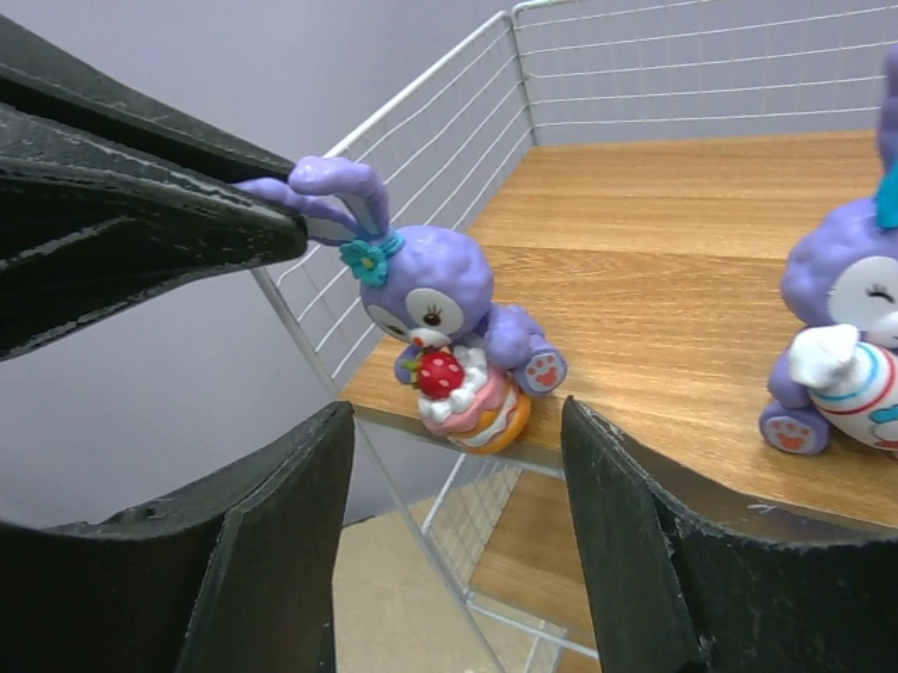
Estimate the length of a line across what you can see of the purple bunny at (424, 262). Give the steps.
True span ≈ 3.1 cm
Opposite edges: (366, 311), (459, 234)
Span in pixels = √((459 − 366)² + (311 − 234)²) = 121 px
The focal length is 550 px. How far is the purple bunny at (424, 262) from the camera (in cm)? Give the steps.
Depth = focal length × true span ÷ span in pixels = 550 × 3.1 ÷ 121 = 14.1 cm
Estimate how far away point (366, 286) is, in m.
0.137
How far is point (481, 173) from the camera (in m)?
0.263
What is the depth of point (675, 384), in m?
0.158
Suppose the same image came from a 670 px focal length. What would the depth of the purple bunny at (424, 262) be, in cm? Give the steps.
Depth = focal length × true span ÷ span in pixels = 670 × 3.1 ÷ 121 = 17.2 cm
